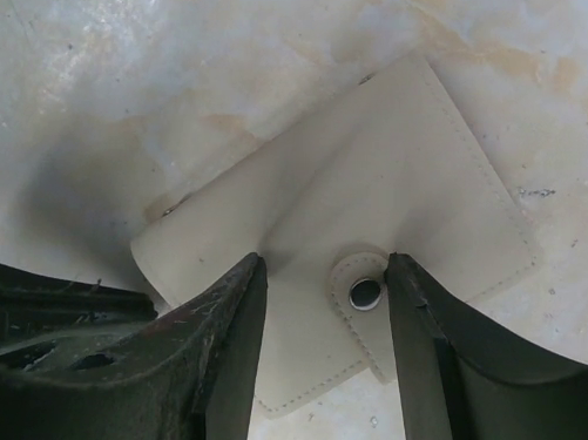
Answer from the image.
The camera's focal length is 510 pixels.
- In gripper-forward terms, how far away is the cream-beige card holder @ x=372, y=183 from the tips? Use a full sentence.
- Measured along the approach axis, the fingertips are short of the cream-beige card holder @ x=372, y=183 by 1.8 centimetres.
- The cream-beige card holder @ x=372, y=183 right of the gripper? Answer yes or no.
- yes
